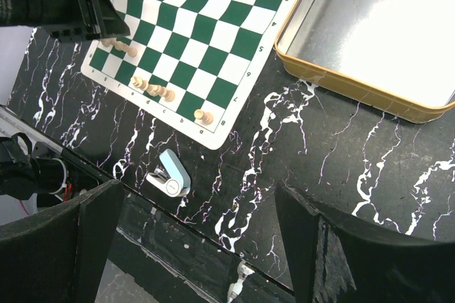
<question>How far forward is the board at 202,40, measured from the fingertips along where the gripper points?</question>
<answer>About 310 mm.</answer>
